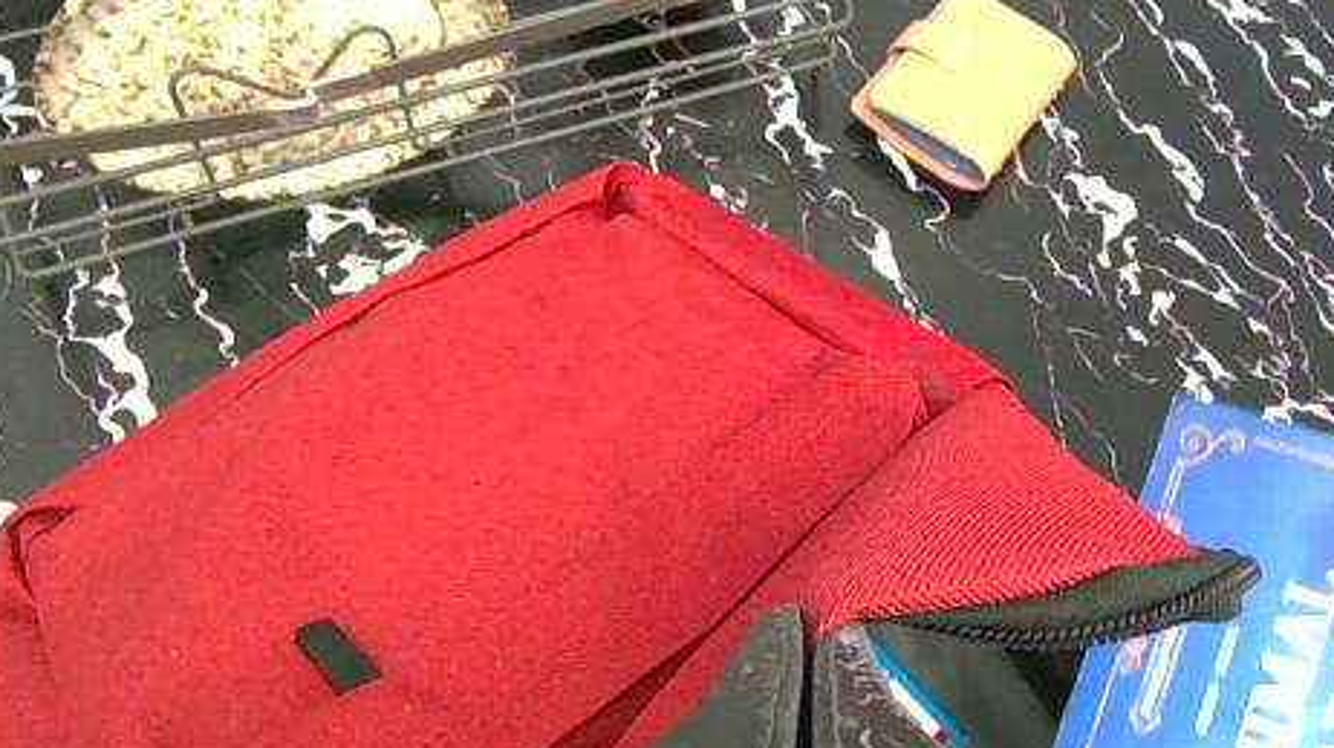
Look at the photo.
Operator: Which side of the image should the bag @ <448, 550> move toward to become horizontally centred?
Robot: Right.
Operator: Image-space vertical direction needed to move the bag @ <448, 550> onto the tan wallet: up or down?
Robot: Up.
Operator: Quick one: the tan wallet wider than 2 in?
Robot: Yep.
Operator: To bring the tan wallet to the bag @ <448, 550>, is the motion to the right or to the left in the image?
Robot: Left.
